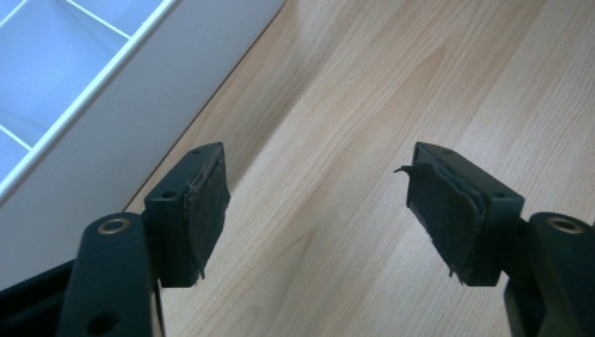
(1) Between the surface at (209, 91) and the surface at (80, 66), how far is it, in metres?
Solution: 0.08 m
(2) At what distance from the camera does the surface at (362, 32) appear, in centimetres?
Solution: 20 cm
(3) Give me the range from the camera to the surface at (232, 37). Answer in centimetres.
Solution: 16 cm
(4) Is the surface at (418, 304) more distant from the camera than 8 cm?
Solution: Yes
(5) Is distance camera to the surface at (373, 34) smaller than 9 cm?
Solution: No
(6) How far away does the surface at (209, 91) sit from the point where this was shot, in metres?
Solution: 0.18 m
